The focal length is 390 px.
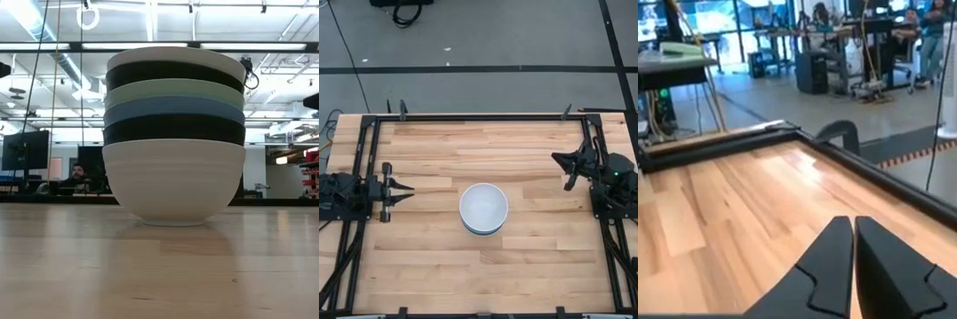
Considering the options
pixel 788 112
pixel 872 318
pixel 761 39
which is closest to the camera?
pixel 872 318

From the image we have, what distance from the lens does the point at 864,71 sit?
467.7 cm

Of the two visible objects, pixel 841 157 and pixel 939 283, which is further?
pixel 841 157

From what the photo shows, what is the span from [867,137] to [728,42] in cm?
272.8

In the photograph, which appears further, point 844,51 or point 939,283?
point 844,51

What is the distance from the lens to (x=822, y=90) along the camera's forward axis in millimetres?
5023

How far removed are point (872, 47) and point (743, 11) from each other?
1.748m

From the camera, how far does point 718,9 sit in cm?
508.1

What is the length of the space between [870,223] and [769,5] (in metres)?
5.370

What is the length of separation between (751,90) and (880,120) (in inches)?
91.96

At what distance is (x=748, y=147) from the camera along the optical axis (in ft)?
2.624

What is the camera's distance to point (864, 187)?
0.572m

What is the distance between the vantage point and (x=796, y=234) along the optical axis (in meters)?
0.470

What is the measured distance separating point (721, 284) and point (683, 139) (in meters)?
0.519

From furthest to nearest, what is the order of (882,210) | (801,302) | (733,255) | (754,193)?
1. (754,193)
2. (882,210)
3. (733,255)
4. (801,302)

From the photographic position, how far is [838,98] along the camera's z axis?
481.2 centimetres

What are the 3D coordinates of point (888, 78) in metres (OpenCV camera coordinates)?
(1.102, -0.979, 4.704)

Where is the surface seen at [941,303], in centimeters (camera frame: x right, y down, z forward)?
(2.3, 2.3, 6.0)

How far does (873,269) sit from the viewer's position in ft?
0.263

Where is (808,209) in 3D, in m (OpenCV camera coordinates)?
(0.015, 0.067, 0.529)

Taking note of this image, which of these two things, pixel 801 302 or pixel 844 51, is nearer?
pixel 801 302

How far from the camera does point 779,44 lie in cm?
536.0

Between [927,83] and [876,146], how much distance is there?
2037 millimetres
